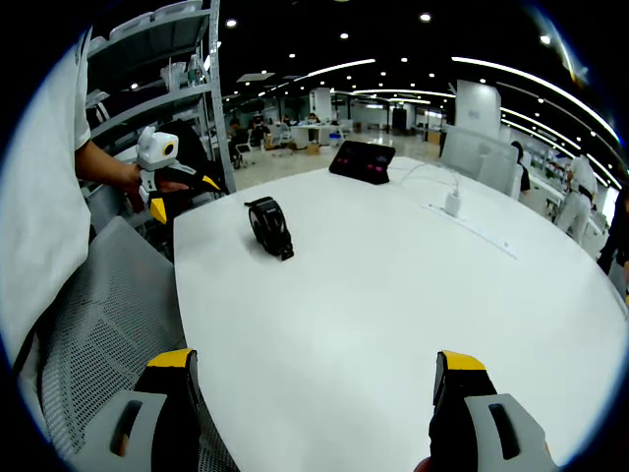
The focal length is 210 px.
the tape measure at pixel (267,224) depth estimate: 32.5 centimeters
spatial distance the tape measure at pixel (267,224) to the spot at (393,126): 611.2 centimeters
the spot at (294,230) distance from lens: 39.8 centimeters
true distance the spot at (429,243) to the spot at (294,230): 25.6 centimeters
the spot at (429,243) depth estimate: 33.6 centimeters
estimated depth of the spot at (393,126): 486.2 centimeters
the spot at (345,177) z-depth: 65.7 centimeters
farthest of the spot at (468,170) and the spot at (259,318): the spot at (468,170)
